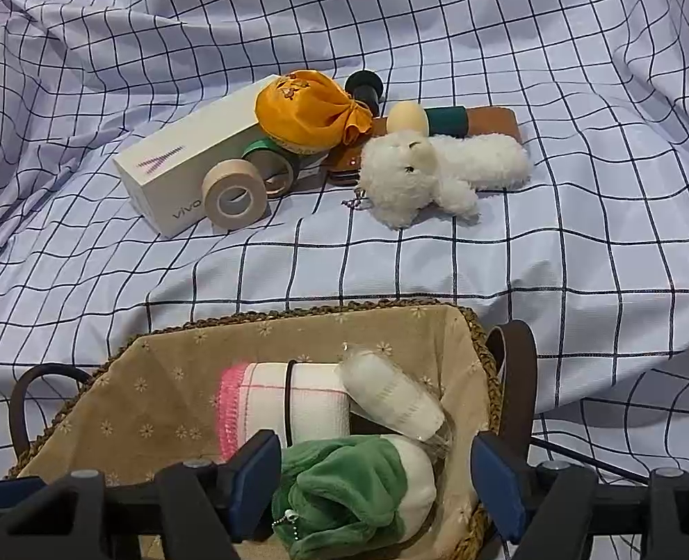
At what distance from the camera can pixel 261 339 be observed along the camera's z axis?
1.042 ft

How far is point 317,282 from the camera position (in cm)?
32.3

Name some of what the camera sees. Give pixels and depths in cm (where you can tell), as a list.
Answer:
- basket (463,552)
- checked sheet (609,189): 31.9 cm

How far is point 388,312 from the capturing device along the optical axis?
0.298 meters

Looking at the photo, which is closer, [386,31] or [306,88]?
[306,88]

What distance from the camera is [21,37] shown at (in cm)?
54.1

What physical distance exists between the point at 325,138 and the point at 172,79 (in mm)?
347

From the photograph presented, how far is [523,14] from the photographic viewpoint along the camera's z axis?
1.622 ft

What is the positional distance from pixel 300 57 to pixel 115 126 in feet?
0.815

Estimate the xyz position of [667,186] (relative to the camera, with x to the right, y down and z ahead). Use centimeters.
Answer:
(22.0, -6.9, 30.4)

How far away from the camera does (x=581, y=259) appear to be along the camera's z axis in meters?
0.285

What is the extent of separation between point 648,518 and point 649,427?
10.91 inches

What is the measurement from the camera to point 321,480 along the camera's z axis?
0.704 feet

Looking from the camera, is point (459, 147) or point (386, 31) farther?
point (386, 31)

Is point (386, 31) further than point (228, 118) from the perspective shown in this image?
Yes

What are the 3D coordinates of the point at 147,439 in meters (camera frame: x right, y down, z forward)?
(-0.130, 0.102, 0.312)

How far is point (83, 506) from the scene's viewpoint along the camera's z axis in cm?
7.2

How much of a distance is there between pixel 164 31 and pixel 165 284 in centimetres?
38.3
